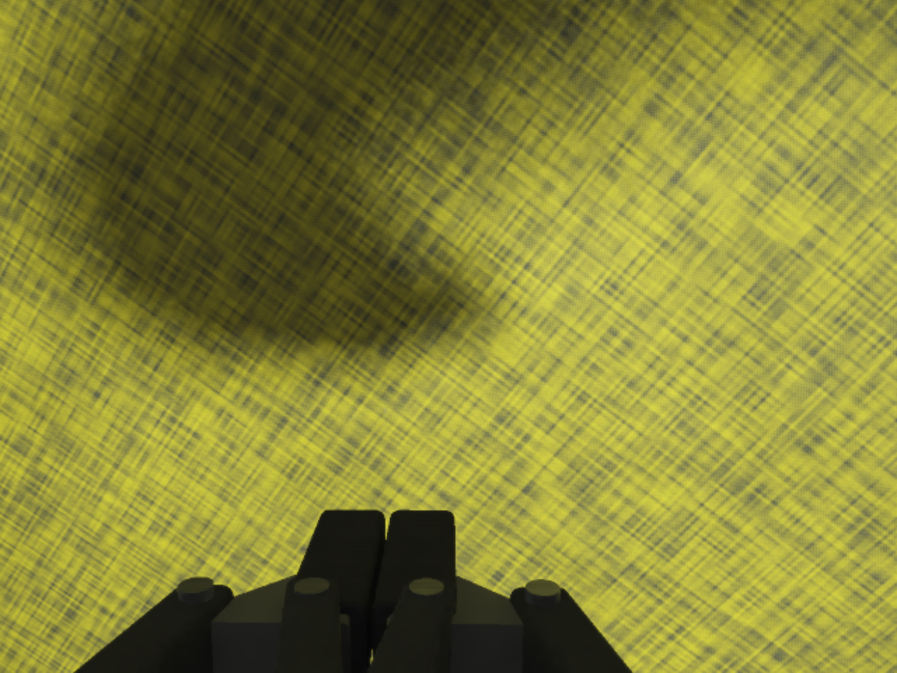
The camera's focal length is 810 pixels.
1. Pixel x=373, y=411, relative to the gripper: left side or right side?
Left, judging by the image.
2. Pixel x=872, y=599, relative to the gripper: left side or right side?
Right, judging by the image.
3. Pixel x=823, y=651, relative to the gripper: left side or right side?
Right, judging by the image.
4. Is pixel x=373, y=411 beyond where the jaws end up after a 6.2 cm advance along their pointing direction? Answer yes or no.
yes
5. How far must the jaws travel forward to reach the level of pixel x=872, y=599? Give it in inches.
Pixel x=872, y=599: 3.6 in.
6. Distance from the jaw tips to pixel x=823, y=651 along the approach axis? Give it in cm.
That'd be 9.6 cm.
